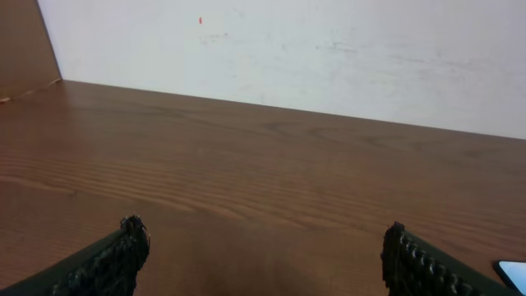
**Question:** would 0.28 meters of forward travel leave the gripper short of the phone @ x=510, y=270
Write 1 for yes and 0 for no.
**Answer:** 0

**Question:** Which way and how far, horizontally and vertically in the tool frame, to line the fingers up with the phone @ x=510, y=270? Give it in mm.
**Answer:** 269 to the right / 175 down

